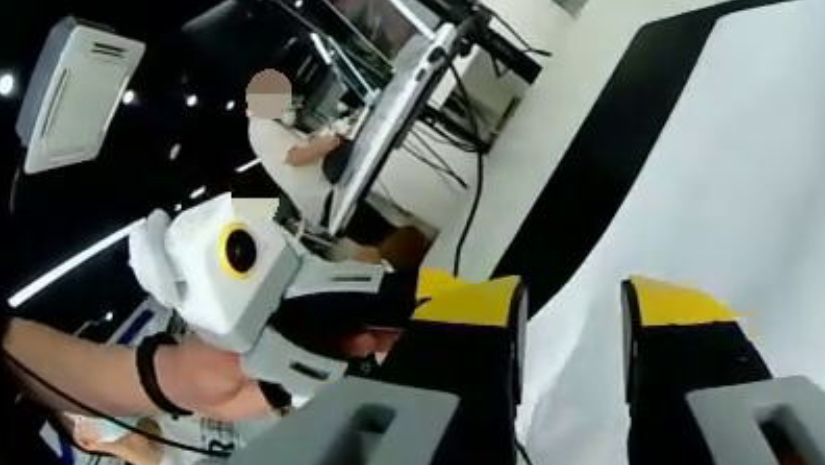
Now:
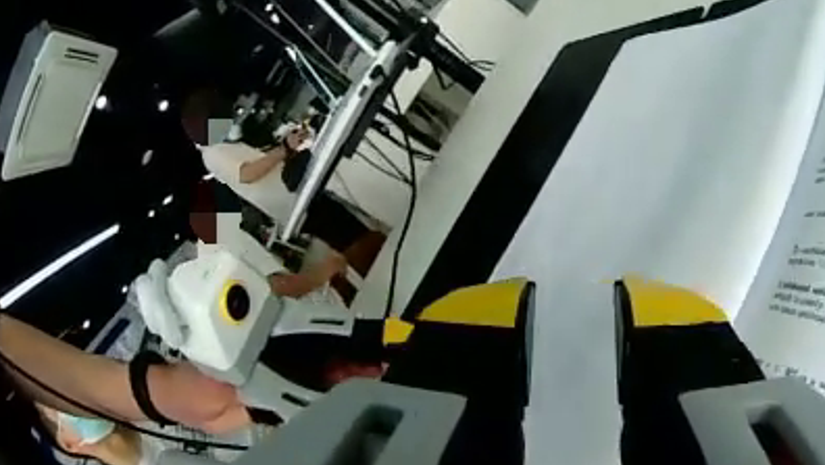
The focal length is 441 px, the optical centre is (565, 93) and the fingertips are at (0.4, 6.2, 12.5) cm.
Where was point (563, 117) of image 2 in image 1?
[656, 98]
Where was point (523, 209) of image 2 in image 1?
[619, 196]
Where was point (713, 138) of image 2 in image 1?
out of view
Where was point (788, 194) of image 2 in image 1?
out of view
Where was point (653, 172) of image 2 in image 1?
[783, 145]
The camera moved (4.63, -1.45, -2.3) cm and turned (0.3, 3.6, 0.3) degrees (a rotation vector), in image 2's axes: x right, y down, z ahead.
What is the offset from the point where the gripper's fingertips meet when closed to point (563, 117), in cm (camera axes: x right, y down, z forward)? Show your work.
Same point in image 1: (656, 98)
Lens distortion: small
Without the rotation = (656, 98) rotated by (-0.3, -3.6, -0.3) degrees = (627, 100)
Shift in x = 627 − 563 = 64 px
Pixels from centre = 627 − 565 = 62 px
Depth = (focal length × move right − pixels from centre × move ahead) ÷ shift = (441 × 4.63 − 62 × (-2.3)) ÷ 64 = (2041.83 − (-142.6)) ÷ 64 = 2184.43 ÷ 64 = 34.1 cm
Right of the camera = (x − centre x) × depth ÷ focal length = (563 − 565) × 34.1 ÷ 441 = -0.2 cm
Down from the camera = (y − centre y) × depth ÷ focal length = (117 − 93) × 34.1 ÷ 441 = 1.9 cm
Offset = (right, down, depth) − fingertips = (-0.2, 1.9, 34.1) − (0.4, 6.2, 12.5) = (-0.6, -4.3, 21.6) cm
Between the fingers? no
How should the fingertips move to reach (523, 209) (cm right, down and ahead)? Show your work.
Same point in image 1: (619, 196)
Lens distortion: small
Without the rotation = (619, 196) rotated by (-0.3, -3.6, -0.3) degrees = (592, 198)
Shift in x = 592 − 523 = 69 px
Pixels from centre = 592 − 565 = 27 px
Depth = (focal length × move right − pixels from centre × move ahead) ÷ shift = (441 × 4.63 − 27 × (-2.3)) ÷ 69 = (2041.83 − (-62.1)) ÷ 69 = 2103.93 ÷ 69 = 30.5 cm
Right of the camera ≈ -2.9 cm
Down from the camera ≈ 8.3 cm
Offset = (right, down, depth) − fingertips = (-2.9, 8.3, 30.5) − (0.4, 6.2, 12.5) = (-3.3, 2.1, 18.0) cm
Between the fingers? no
